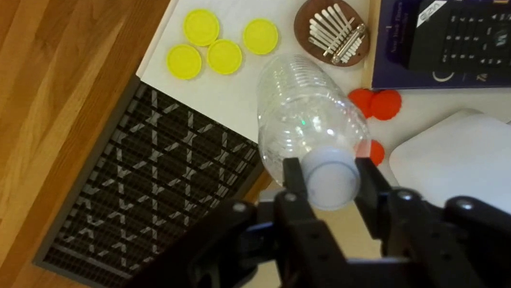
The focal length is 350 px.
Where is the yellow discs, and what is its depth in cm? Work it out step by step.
Location: (223, 56)
Edges: (207, 56), (242, 56)
Size in pixels = 242 − 207 = 35 px
True size ≈ 3.2 cm
Distance = focal length × true size / size in pixels = 350 × 3.2 / 35 = 32.0 cm
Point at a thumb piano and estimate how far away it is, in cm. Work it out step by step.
Location: (332, 31)
Edges: (301, 7), (364, 55)
Size in pixels = √((364 − 301)² + (55 − 7)²) = 79 px
True size ≈ 7.0 cm
Distance = focal length × true size / size in pixels = 350 × 7.0 / 79 = 31.0 cm
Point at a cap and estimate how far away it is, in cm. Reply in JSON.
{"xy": [333, 187], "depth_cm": 15.8}
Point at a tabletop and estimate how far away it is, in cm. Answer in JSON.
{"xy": [225, 98], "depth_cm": 33.8}
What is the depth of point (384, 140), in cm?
36.4
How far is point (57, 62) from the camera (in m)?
0.947
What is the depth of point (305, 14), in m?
0.299
